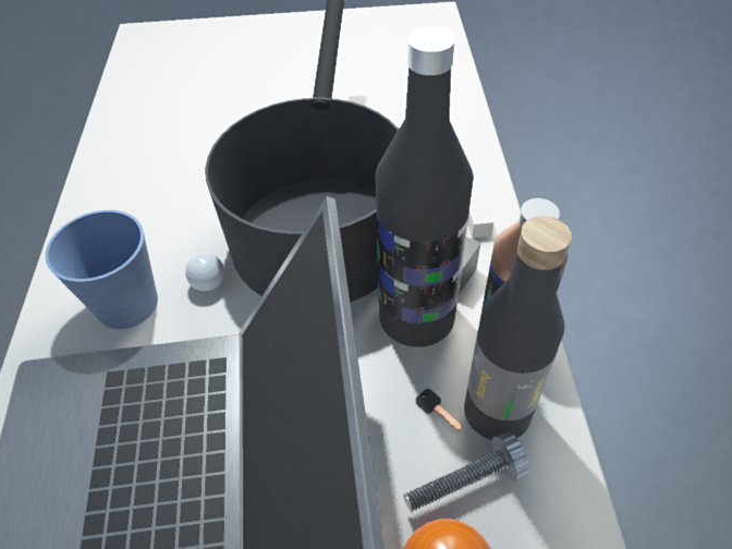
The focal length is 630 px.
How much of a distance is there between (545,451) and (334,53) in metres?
0.476

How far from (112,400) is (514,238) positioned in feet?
1.254

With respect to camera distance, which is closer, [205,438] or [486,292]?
[205,438]

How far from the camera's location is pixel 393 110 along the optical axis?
2.789 ft

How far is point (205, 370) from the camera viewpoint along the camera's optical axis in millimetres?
588

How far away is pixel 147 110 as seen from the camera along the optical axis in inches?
34.18

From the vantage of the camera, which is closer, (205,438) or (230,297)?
(205,438)

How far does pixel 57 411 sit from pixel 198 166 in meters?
0.348

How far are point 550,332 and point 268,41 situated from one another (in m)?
0.719

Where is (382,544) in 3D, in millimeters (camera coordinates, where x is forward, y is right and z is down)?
(329, 9, 140)

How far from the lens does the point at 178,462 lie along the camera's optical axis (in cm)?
53.2

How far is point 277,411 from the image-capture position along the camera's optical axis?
48.1cm

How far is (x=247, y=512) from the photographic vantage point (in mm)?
487

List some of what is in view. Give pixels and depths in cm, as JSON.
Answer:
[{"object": "cup", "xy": [100, 255], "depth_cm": 64.0}, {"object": "cube", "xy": [480, 222], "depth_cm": 68.4}, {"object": "bottle", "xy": [519, 333], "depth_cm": 43.4}, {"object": "key", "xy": [434, 405], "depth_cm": 56.8}]

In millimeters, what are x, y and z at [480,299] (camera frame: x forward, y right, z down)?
(646, 117, 25)

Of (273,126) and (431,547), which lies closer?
(431,547)

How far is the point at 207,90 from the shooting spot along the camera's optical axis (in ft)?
2.929

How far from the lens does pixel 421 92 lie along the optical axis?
1.374 feet
